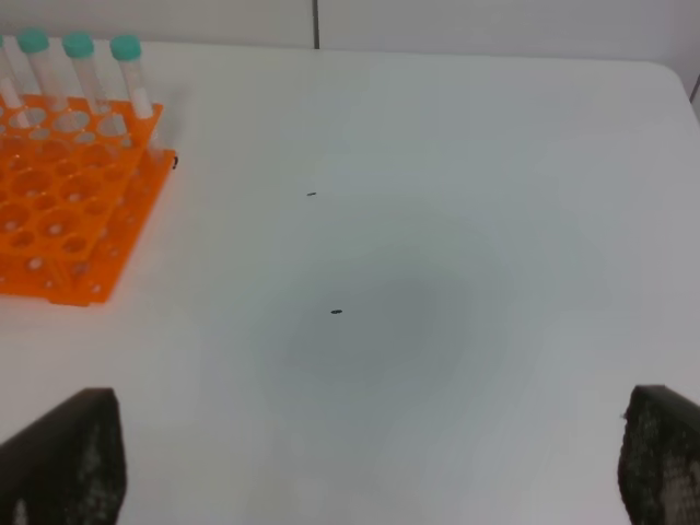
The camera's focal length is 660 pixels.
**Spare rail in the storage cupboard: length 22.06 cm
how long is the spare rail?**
22.06 cm

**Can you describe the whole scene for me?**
A mostly bare white surface fills the view, with a couple of small dark marks near the middle. An orange rack with round holes sits at the left, holding a few clear tubes with teal caps along its back row. Dark gripper fingers show at the lower left and right edges.

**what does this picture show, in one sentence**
A gripper's view of a mostly empty white work surface with an orange rack of capped tubes off to the left.

**Give the depth of the point seen at column 492, row 26 relative to the camera. I need it in centimeters.**
68.4 centimetres

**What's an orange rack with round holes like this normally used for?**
Holding test tubes upright

